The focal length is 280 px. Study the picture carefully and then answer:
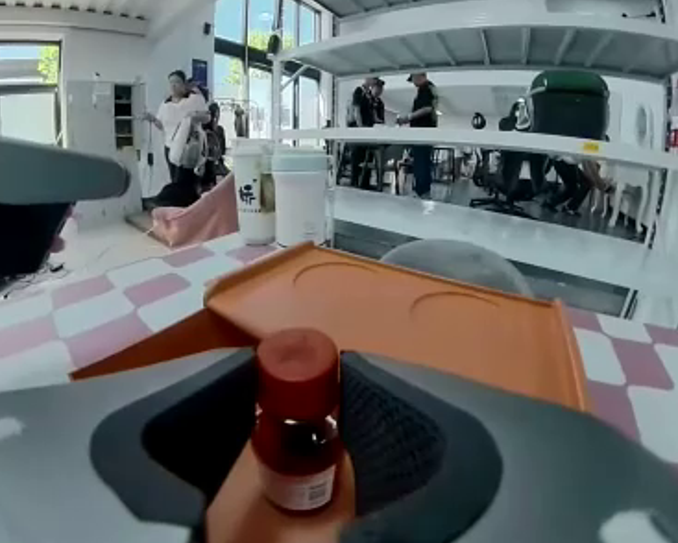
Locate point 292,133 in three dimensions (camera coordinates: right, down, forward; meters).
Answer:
(-0.221, -0.682, 1.255)

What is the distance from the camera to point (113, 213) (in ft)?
8.984

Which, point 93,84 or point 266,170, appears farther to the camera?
point 93,84

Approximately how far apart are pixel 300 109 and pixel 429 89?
12.433 ft

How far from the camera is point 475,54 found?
102.1 cm

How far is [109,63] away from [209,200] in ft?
10.855

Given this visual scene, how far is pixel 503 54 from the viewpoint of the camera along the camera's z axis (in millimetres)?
963

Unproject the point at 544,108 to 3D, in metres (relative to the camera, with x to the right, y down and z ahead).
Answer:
(0.720, -0.512, 0.746)

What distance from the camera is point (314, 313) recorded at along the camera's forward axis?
0.653ft

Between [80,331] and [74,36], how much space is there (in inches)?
169.35

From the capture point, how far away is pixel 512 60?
1011mm

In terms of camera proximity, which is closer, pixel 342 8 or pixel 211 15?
pixel 342 8

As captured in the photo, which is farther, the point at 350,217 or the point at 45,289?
the point at 350,217

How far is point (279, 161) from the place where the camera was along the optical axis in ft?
1.234

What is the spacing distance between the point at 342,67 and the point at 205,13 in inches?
151.73

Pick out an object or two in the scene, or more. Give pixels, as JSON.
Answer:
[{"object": "small bottle", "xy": [302, 422]}]

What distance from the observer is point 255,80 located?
439.0 centimetres

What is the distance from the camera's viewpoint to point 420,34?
80.3 centimetres
